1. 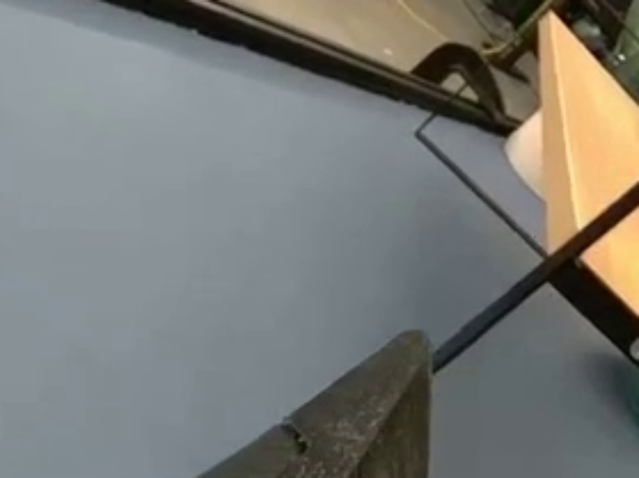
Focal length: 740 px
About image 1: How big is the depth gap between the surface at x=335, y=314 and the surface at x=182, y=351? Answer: 7.2 cm
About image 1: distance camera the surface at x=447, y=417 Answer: 35.9 cm
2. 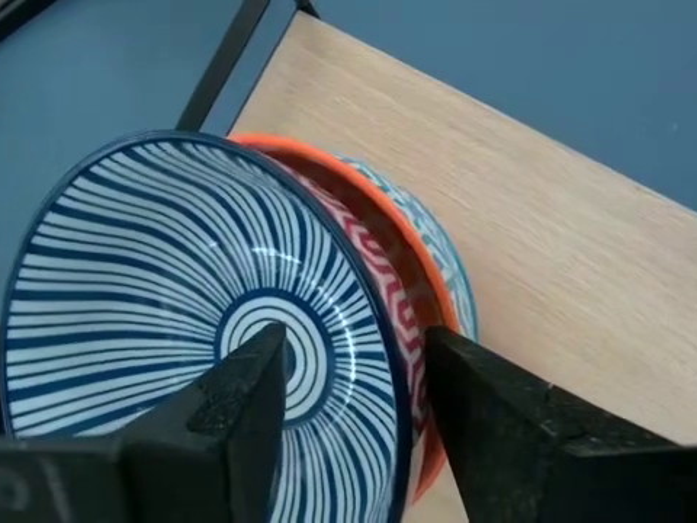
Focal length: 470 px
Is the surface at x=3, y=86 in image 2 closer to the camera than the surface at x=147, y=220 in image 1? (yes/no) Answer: no
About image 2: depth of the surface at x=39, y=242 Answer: 11.9 cm
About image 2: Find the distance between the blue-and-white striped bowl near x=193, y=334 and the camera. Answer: 13.3 cm
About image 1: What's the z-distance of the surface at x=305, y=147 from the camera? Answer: 43.8 cm
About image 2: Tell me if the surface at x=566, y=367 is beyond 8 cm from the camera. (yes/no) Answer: yes
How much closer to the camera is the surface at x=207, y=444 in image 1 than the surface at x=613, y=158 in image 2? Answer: 4.3 cm
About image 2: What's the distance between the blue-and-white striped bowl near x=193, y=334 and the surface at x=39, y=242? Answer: 4.8 cm
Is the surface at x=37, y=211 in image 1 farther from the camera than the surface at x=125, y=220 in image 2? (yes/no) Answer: yes
